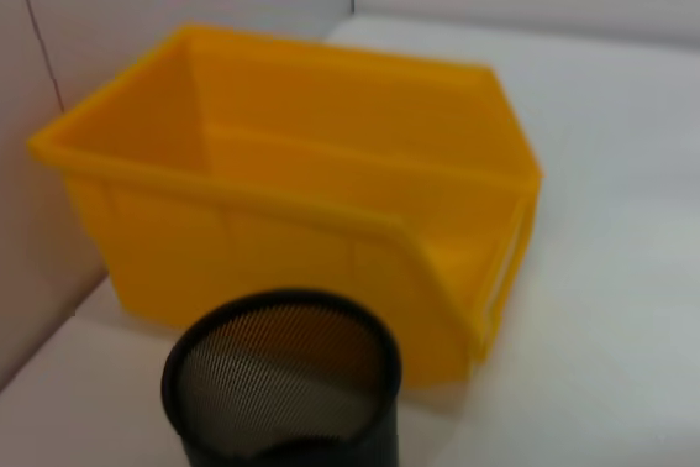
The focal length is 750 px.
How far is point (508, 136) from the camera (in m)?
0.407
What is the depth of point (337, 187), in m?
0.462
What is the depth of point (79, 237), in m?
0.432
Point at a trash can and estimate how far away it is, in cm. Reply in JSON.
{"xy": [280, 383], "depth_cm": 32.7}
